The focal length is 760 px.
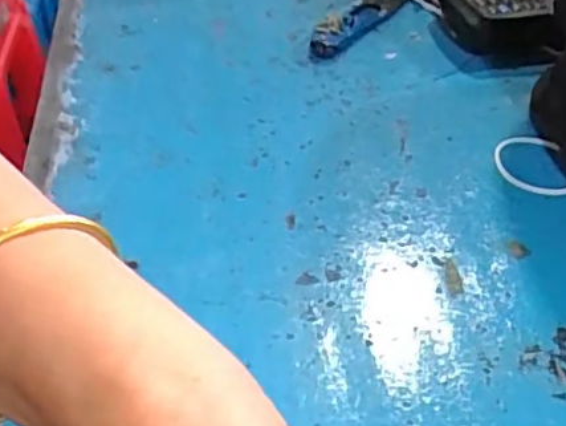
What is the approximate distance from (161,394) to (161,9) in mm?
400

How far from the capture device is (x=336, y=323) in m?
0.30

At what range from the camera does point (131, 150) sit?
38.4 centimetres

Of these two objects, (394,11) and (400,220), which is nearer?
(400,220)

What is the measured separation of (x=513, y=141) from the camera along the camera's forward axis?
401 millimetres

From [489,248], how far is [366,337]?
3.06 inches

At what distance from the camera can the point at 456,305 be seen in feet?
1.03

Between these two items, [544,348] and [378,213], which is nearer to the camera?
[544,348]

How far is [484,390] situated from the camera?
0.28m

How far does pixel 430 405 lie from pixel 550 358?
0.183ft

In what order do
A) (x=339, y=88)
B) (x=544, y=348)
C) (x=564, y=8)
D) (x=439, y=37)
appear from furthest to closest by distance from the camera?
1. (x=439, y=37)
2. (x=339, y=88)
3. (x=564, y=8)
4. (x=544, y=348)

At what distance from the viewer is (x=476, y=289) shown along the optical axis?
1.055 feet

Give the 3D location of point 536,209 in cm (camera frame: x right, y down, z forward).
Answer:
(12.2, -0.2, 36.7)

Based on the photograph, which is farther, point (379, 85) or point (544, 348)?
point (379, 85)

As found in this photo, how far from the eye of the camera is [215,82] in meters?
0.42

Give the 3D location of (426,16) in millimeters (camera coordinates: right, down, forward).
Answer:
(95, -129, 510)

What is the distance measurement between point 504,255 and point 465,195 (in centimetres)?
4.1

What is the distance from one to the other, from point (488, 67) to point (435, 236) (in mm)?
172

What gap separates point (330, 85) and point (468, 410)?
0.22m

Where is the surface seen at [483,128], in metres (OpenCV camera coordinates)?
(0.108, -0.045, 0.411)

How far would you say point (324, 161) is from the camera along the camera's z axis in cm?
38.1

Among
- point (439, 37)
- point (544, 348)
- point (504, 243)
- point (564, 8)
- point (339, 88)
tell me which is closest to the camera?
point (544, 348)

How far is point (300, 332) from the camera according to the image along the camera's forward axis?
0.30m
